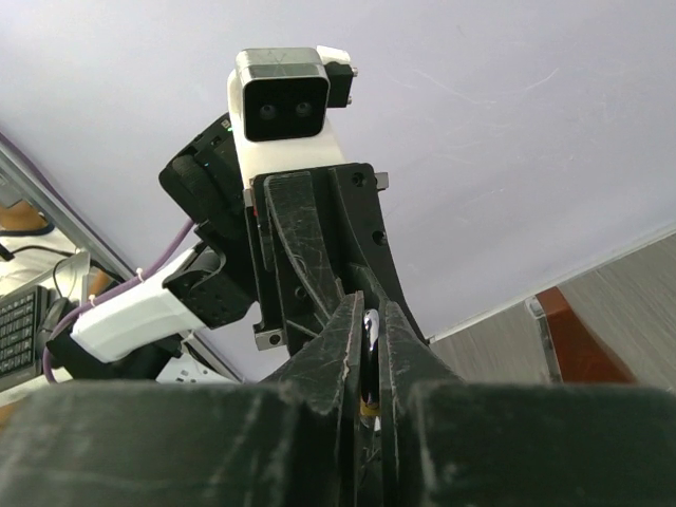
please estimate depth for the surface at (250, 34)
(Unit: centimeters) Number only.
60.6
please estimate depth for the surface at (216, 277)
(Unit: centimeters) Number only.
35.0
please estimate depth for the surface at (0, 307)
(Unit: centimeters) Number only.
77.8
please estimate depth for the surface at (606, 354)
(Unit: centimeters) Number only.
43.9
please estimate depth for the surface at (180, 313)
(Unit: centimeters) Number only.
40.4
